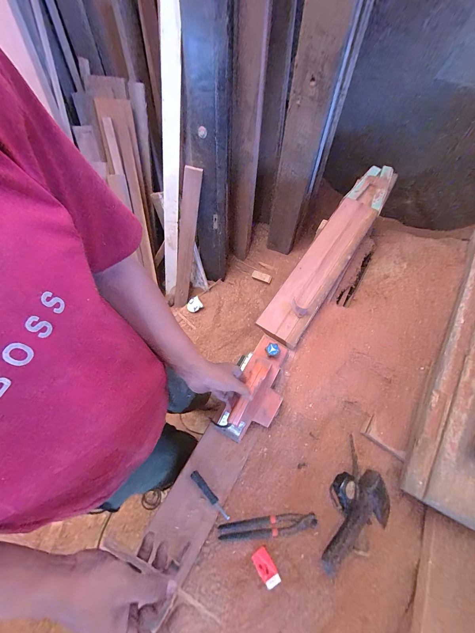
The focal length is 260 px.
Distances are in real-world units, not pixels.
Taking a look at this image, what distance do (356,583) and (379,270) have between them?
35.65 inches

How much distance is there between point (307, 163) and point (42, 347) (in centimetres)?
141.8

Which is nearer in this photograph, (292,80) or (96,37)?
(292,80)

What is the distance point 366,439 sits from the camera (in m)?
0.66

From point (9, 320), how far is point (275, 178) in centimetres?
153.5

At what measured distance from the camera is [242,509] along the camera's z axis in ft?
1.98

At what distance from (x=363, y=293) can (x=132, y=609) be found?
0.98 metres

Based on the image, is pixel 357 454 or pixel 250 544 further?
pixel 357 454

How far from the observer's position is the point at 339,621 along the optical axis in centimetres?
55.9

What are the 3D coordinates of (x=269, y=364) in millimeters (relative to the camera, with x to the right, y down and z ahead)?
(81, 123, 648)

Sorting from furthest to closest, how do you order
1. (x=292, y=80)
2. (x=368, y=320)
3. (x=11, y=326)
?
(x=292, y=80), (x=368, y=320), (x=11, y=326)

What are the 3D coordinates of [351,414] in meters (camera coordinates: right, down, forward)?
(0.304, 0.260, 0.681)

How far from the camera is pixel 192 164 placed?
109.4 cm

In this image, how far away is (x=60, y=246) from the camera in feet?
0.66

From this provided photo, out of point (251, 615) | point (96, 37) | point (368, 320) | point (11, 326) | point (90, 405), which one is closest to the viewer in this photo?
point (11, 326)

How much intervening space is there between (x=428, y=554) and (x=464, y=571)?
59 millimetres

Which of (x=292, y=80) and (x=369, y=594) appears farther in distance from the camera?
(x=292, y=80)

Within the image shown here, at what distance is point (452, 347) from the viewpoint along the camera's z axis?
582mm

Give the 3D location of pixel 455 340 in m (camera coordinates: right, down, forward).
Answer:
(0.502, 0.054, 0.589)

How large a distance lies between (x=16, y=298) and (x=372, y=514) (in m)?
0.81

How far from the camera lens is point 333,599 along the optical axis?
0.57 metres

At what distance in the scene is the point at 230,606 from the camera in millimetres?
551

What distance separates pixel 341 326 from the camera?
76.9cm
